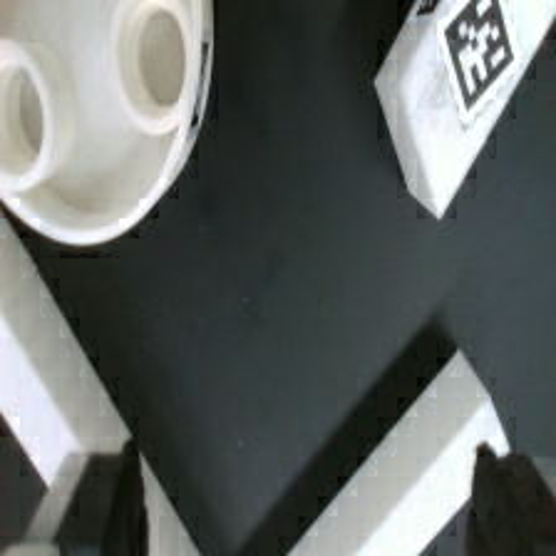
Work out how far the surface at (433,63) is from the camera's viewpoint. ~14.7 cm
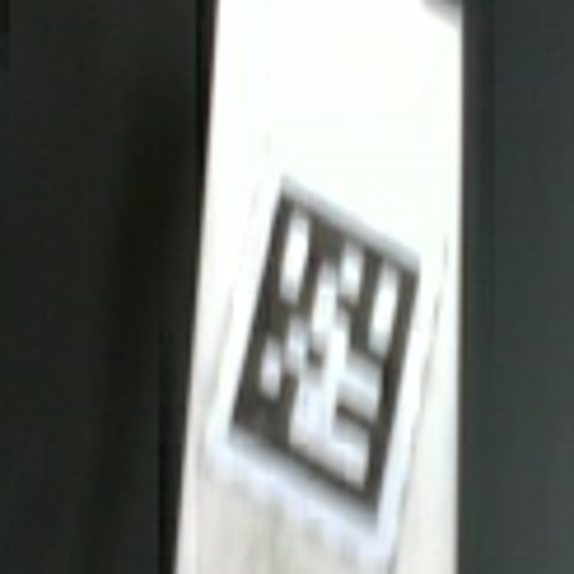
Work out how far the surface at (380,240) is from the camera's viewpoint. ~9.6 cm
